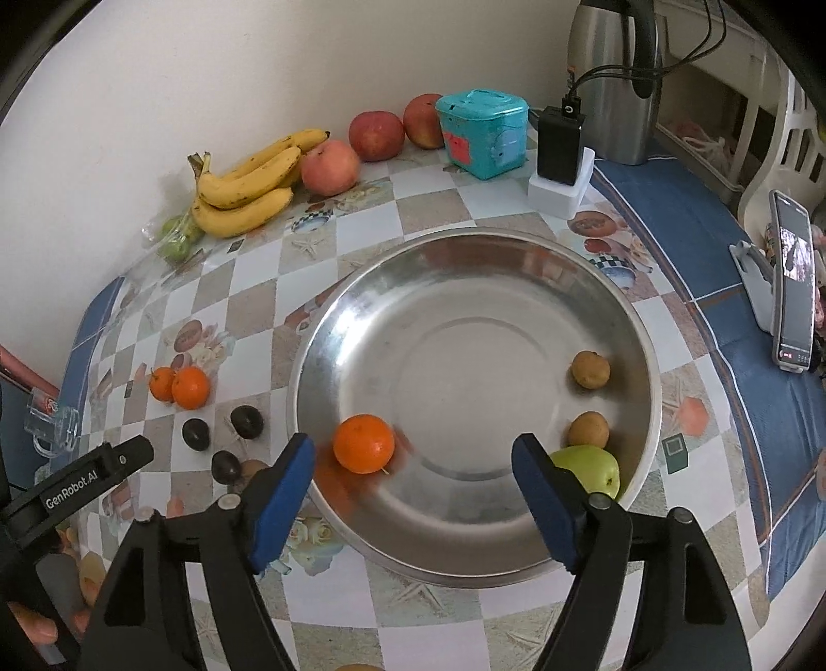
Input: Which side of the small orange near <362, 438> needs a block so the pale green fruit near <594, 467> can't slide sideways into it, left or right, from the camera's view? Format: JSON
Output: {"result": "right"}
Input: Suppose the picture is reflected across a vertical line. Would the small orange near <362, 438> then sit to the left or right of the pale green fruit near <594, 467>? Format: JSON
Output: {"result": "right"}
